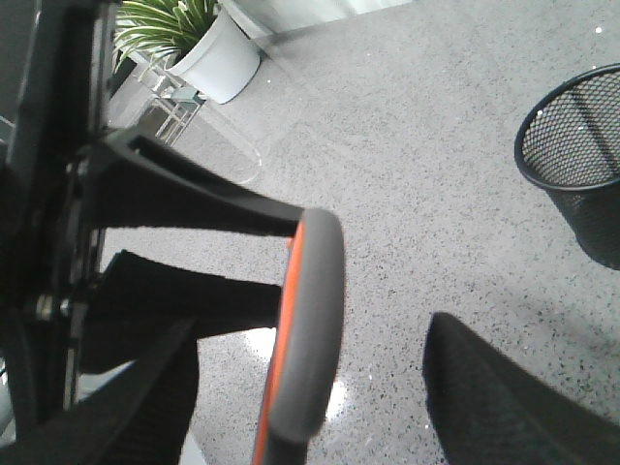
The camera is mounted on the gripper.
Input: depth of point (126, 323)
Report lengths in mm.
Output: 150 mm
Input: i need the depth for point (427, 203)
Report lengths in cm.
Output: 45.6 cm
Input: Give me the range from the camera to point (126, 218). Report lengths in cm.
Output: 14.0 cm
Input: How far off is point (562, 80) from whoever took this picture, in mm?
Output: 430 mm
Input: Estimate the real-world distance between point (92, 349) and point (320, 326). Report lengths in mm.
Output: 86 mm
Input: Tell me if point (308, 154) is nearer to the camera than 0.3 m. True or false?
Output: false
